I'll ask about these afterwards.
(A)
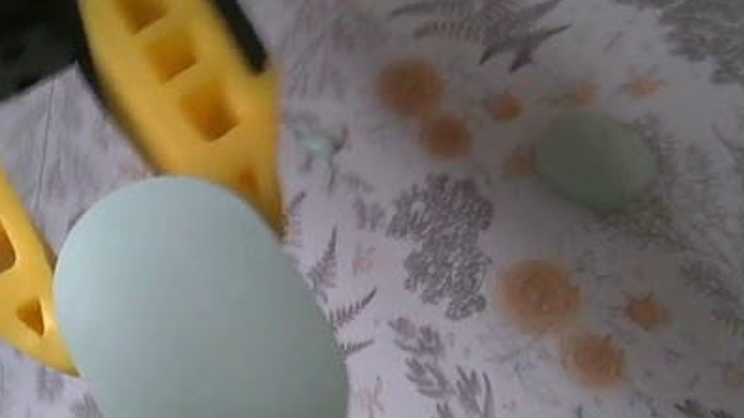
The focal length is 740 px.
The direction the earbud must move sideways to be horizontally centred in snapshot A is left.
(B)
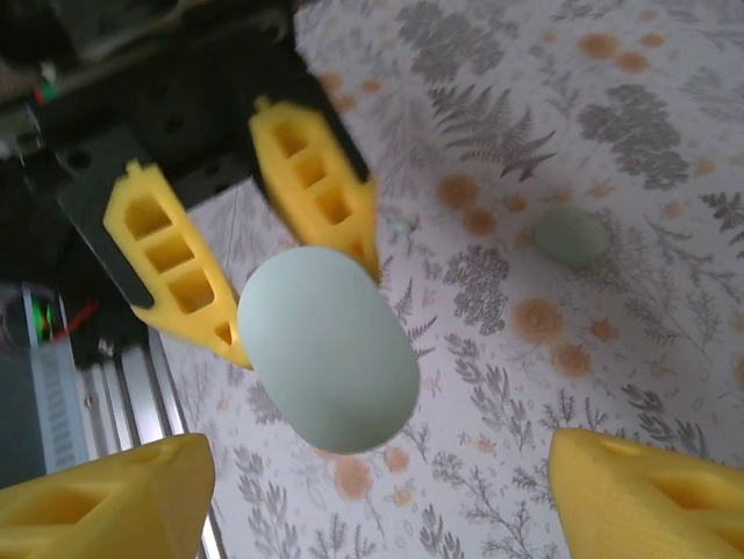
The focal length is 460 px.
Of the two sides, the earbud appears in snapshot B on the right.
